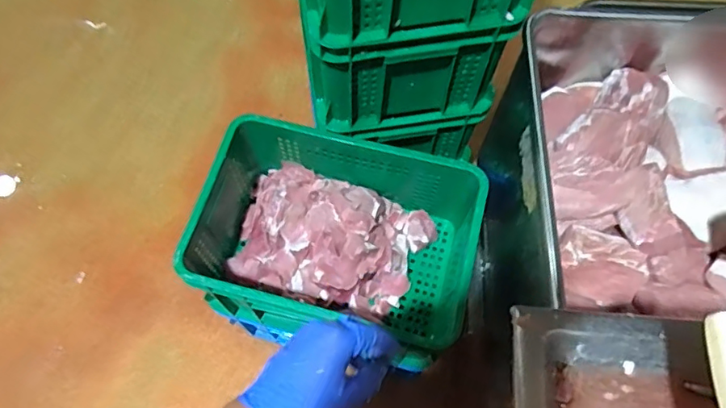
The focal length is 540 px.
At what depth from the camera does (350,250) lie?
112.7cm

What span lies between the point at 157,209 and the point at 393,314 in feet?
2.68

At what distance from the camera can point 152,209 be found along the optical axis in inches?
62.56

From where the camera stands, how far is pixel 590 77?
115.5 cm

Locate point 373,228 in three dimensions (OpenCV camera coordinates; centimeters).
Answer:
(2.2, 5.3, 117.2)

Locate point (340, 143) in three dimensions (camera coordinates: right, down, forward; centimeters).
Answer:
(-4.9, -12.7, 113.5)

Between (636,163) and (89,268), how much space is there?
4.597ft

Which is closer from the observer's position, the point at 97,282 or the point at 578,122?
the point at 578,122

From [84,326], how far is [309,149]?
83.3 cm

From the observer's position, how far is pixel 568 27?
3.540 ft

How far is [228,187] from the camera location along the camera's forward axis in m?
1.19

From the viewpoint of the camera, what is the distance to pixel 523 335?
574mm

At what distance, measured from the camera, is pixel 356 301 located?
1187 mm

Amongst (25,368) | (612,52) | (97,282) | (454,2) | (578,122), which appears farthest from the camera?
(97,282)

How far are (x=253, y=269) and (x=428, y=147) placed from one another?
481 mm

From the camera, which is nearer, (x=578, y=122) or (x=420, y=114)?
(x=578, y=122)

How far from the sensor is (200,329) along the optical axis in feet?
4.68

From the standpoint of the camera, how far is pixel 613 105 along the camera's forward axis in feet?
3.56

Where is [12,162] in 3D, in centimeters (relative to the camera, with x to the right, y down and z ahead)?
(-113.1, -13.4, 168.8)

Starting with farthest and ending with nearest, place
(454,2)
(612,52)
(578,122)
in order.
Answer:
(612,52) > (578,122) > (454,2)

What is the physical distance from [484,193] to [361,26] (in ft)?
1.29

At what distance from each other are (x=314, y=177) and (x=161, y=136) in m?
0.68

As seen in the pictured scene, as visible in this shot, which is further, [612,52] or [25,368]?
[25,368]
